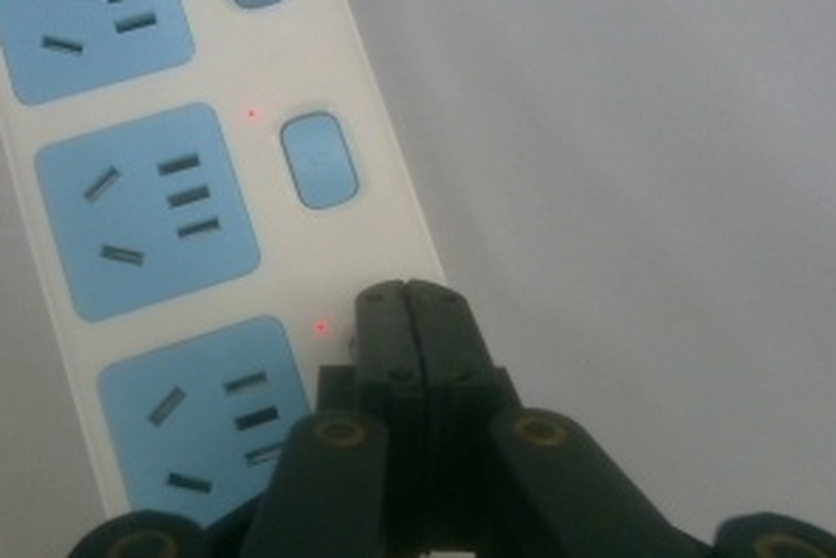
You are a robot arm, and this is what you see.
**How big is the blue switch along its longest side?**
I'd put the blue switch at 1.9 centimeters.

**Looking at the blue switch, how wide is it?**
About 1.2 centimeters, judging by the image.

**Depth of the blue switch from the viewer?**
The depth is 11.7 centimeters.

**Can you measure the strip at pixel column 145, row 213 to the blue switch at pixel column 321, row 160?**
It's about 3.4 centimeters.

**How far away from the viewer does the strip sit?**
Its depth is about 11.3 centimeters.

